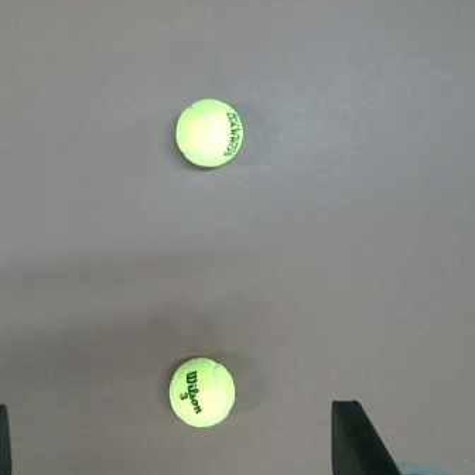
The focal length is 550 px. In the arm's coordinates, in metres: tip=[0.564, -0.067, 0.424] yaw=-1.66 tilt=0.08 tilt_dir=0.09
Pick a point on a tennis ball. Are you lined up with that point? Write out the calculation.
Tennis ball: pixel (208, 129)
Spot straight below the gripper: (199, 251)
Gap right in the image ≈ 0.012 m
Gap up in the image ≈ 0.125 m
Image right, in the arm's axes = (cos(yaw), sin(yaw)) = (cos(-1.66), sin(-1.66)) = (-0.089, -0.996)
Image up, in the arm's axes = (-sin(yaw), cos(yaw)) = (0.996, -0.089)
Move = gap right × image right + gap up × image up = 0.012 × (-0.089, -0.996) + 0.125 × (0.996, -0.089) = (0.123, -0.023) m
Goal = tip + move = (0.564, -0.067) + (0.123, -0.023) = (0.687, -0.090) m
Distance to move = √(0.123² + (-0.023)²) = 0.125 m
Lined up (within 0.02 m)? 0.125 ≥ 0.02, so no
